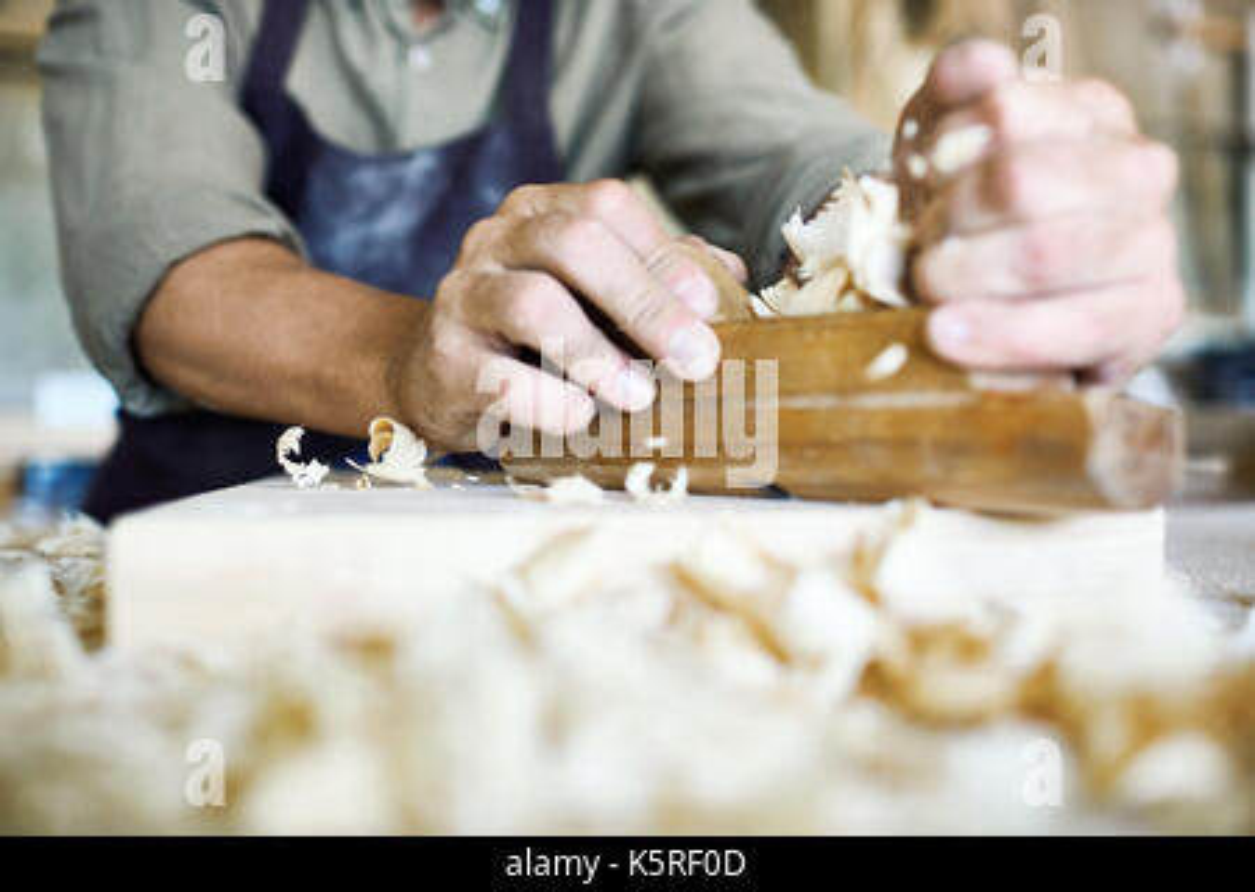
### Could you tell me the width of the wooden hand plane? Tell me briefly.
About 6.2 centimetres.

### Work out how far the wooden hand plane is from the camera's viewpoint. Answer in a sentence.
It's roughly 49.1 centimetres from the lens.

### Depth estimate for the light wooden board, please. Tell me briefly.
Close to 45.6 centimetres.

